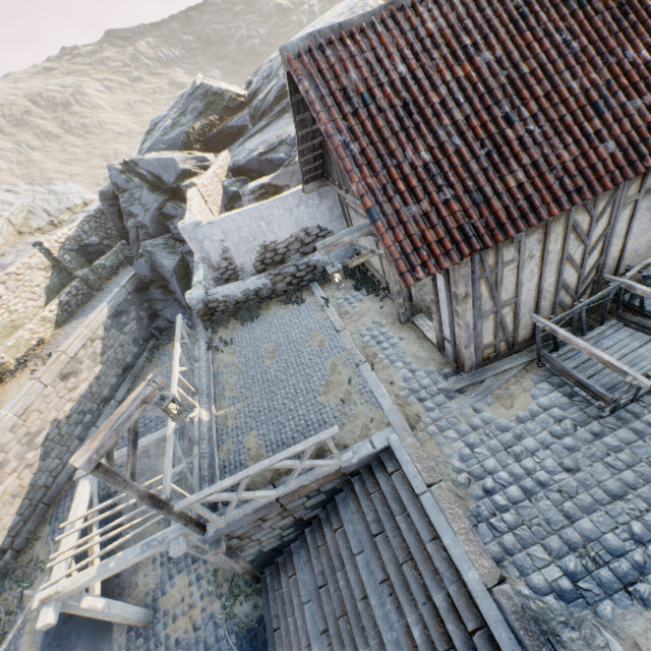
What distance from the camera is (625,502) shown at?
454 cm

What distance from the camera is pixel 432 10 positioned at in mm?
5273

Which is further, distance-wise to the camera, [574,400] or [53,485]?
[53,485]

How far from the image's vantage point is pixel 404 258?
15.9 feet

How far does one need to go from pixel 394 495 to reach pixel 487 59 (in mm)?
7461

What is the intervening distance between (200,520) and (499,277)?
23.3 ft

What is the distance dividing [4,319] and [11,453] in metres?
6.64

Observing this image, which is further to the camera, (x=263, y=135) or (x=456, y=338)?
(x=263, y=135)

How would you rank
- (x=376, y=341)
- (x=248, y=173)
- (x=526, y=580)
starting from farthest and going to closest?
(x=248, y=173) → (x=376, y=341) → (x=526, y=580)

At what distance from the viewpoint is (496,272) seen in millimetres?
5371

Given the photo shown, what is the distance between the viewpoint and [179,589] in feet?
28.5

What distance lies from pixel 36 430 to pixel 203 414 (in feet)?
29.1

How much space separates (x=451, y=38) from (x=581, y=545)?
7739mm

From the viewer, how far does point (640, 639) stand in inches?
144

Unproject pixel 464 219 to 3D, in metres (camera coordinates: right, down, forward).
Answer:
(2.09, -1.60, 4.89)

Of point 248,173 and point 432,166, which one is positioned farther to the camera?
point 248,173

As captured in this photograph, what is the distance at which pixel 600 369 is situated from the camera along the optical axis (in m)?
5.88

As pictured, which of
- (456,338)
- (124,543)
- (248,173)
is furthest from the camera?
(248,173)

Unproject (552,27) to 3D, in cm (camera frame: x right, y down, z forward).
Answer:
(368, -482, 527)

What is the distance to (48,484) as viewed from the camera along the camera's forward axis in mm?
12336

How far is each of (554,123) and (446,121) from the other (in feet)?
5.48

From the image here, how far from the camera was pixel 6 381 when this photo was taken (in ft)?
44.0

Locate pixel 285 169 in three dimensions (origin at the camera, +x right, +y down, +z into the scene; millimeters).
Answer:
(-1609, -6251, 13031)
